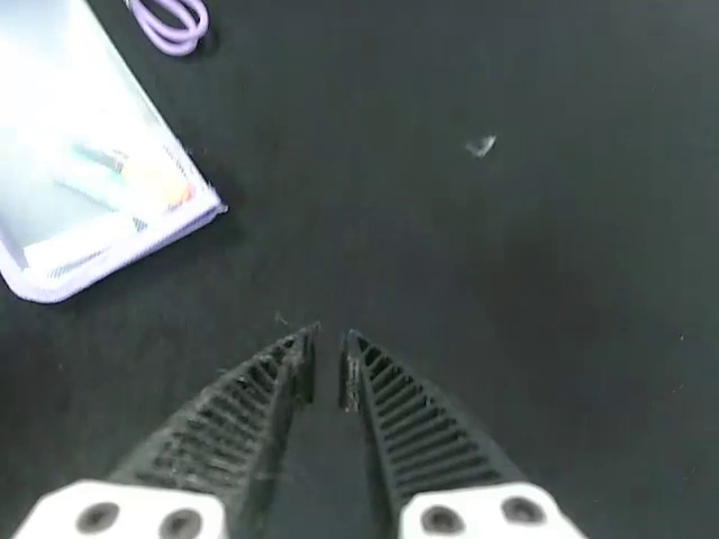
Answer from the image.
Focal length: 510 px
camera to the spot at (601, 207) distance pls
Report lengths in millimetres. 366 mm
What is the distance between the camera and the spot at (349, 312)? Report lengths in millimetres. 326 mm
Which is farther from the spot the photo was taken from, the spot at (636, 385) or the spot at (256, 434)? the spot at (636, 385)
Work out how far the spot at (252, 20) is from the camera's viewpoint. Report lengths in millimetres. 349 mm
